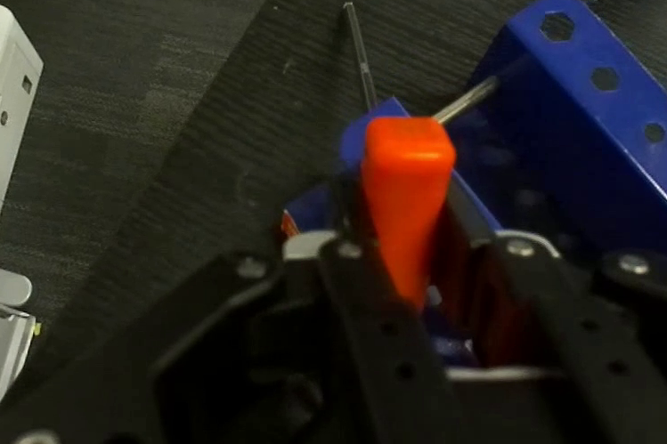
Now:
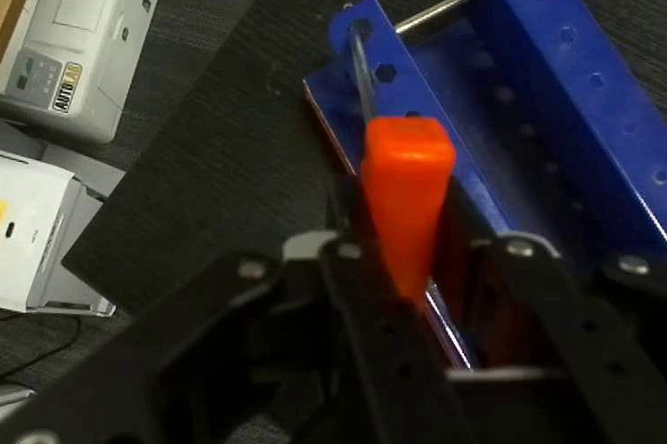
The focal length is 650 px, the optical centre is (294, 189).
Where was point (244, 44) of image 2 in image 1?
[202, 142]
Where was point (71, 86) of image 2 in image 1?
out of view
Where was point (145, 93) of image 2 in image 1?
[29, 181]
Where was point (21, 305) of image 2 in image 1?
out of view
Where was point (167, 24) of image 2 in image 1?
[52, 105]
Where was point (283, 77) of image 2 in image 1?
[258, 184]
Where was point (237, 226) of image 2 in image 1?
hidden
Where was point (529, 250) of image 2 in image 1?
on the gripper
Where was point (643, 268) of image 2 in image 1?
on the gripper
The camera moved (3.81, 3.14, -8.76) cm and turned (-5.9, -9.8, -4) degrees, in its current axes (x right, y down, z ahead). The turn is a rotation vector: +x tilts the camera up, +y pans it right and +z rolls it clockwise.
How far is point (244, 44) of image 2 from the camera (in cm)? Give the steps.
Same point in image 1: (202, 142)
Lens distortion: small
Corrected for the turn = (202, 142) rotated by (5.9, 9.8, 4) degrees = (319, 72)
Shift in x = 319 - 244 = 75 px
Pixels from centre = 319 - 294 = 25 px
Depth = (focal length * move right - pixels from centre * move ahead) / shift = (650 * 3.81 - 25 * (-8.76)) / 75 = (2476.5 - (-219)) / 75 = 2695.5 / 75 = 35.9 cm
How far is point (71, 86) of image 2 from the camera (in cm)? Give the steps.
Same point in image 1: out of view, so can't triangulate
Depth ≈ 127.0 cm
